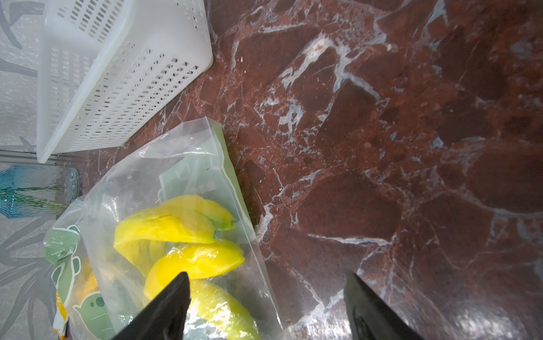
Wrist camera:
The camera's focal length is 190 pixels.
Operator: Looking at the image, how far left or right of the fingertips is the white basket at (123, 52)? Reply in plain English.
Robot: For the fingers to line up with the white basket at (123, 52), the hand should shift 5 in to the left.
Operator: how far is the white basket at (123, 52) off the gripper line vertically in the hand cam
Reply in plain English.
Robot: Viewed through the wrist-mounted camera, the white basket at (123, 52) is displaced vertically from the gripper's boresight by 4 in up.
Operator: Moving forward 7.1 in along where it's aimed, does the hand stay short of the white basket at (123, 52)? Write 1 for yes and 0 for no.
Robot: 0
